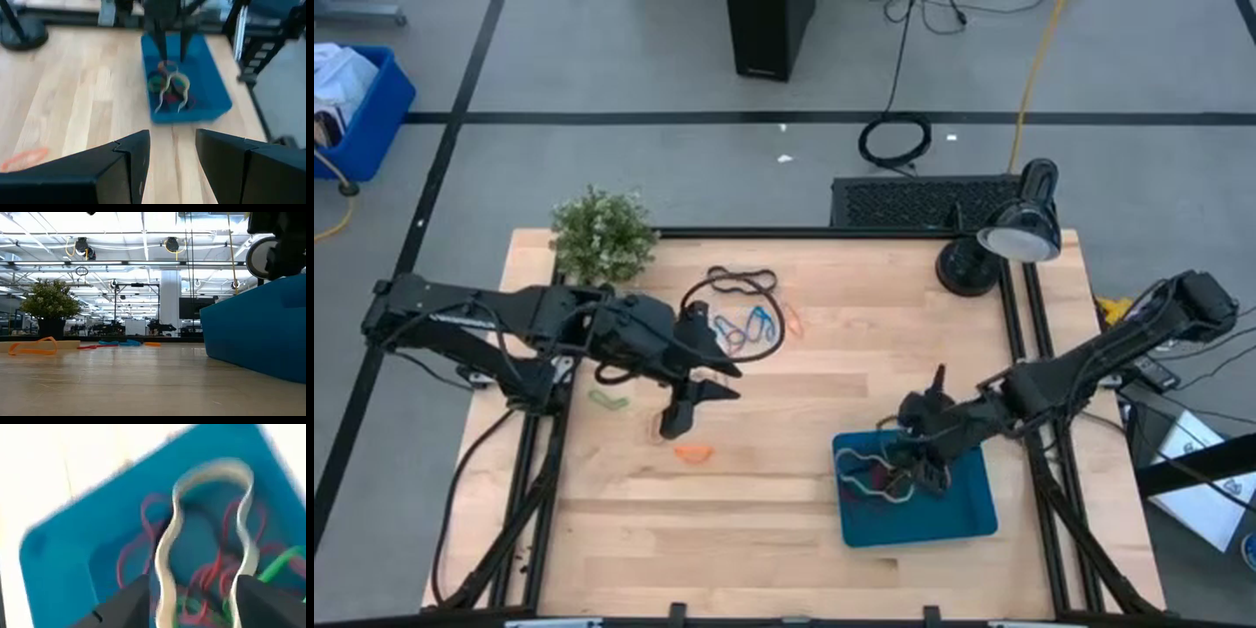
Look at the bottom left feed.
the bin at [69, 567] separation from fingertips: 0.16 m
